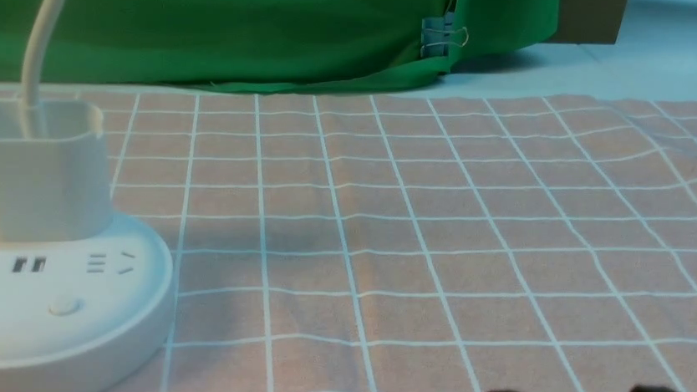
**Question:** quick q: pixel column 353, row 206 farther from cam than pixel column 368, row 55? (yes/no)
**Answer:** no

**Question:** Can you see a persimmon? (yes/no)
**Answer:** no

**Question:** Taking depth into account, what's the distance between pixel column 516, row 14 and the salmon-pink grid-checked tablecloth @ column 420, row 269? Use a full sentence.
**Answer:** The straight-line distance between pixel column 516, row 14 and the salmon-pink grid-checked tablecloth @ column 420, row 269 is 34.9 centimeters.

